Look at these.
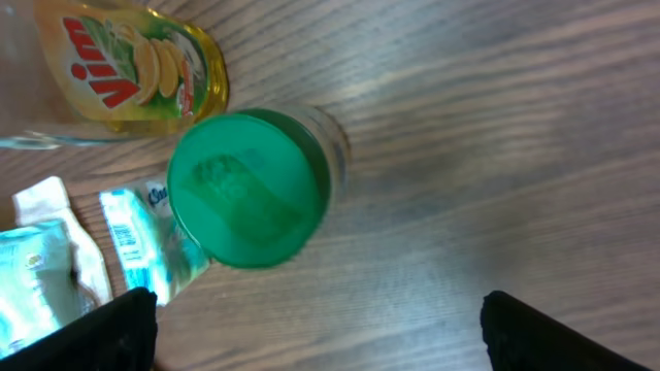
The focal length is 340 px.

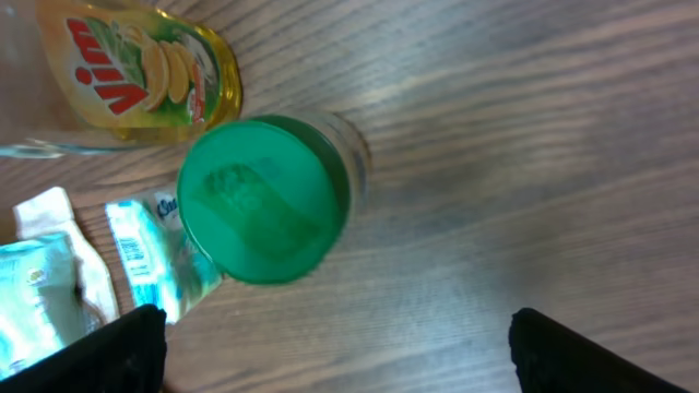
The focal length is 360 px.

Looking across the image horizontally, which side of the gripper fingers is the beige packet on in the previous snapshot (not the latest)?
left
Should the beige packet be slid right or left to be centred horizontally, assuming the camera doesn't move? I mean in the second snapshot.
right
